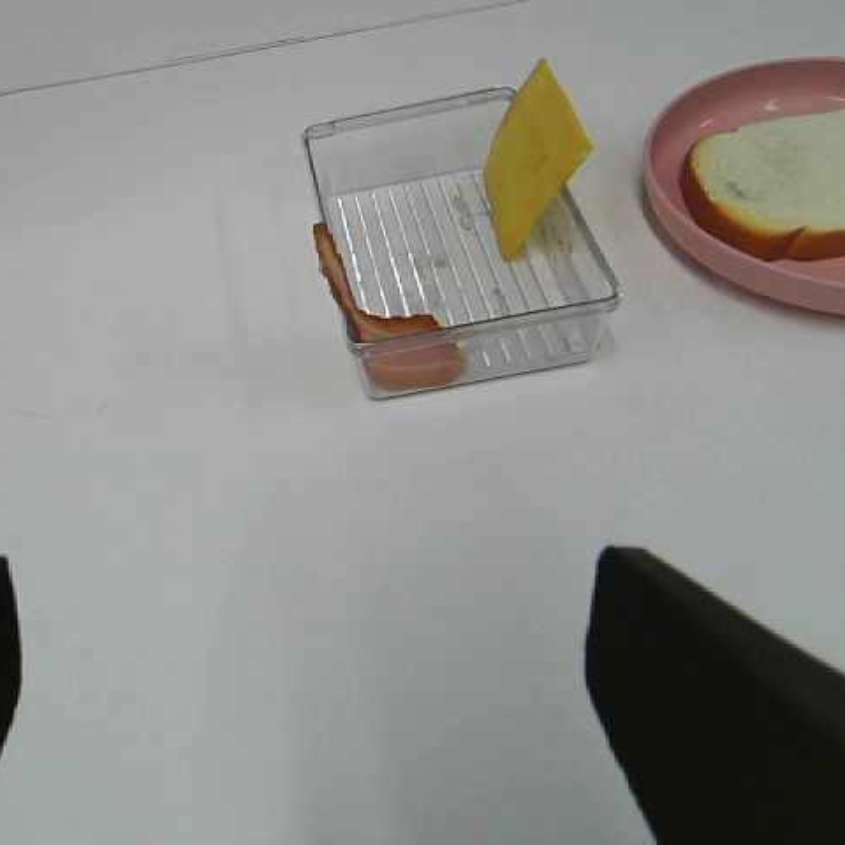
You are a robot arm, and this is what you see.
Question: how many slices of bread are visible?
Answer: just one

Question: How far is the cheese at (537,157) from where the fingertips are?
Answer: 41.8 centimeters

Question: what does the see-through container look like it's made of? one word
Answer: Plastic

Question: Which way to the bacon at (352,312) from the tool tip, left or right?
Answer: right

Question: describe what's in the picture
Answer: A clear bin holding a yellow cheese slice and a piece of bacon sits on a white table beside a pink plate with bread, with dark gripper fingers at the edges.

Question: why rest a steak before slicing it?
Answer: so it keeps its juices

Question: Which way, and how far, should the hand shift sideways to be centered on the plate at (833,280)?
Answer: right 26.2 centimeters

